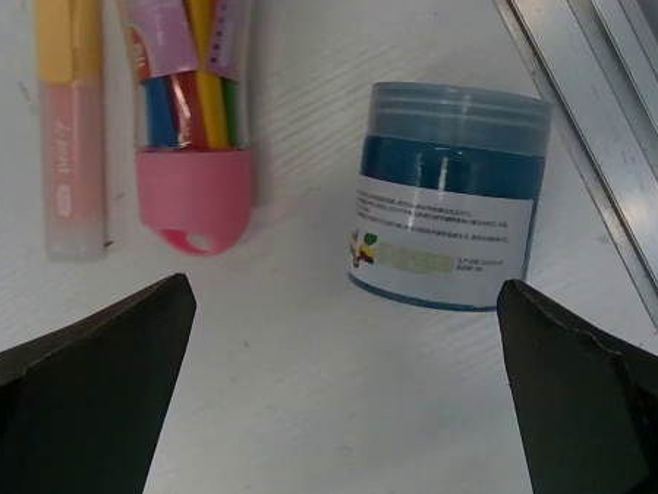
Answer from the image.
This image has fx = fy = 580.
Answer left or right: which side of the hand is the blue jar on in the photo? right
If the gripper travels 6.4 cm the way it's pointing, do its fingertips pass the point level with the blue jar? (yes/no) yes
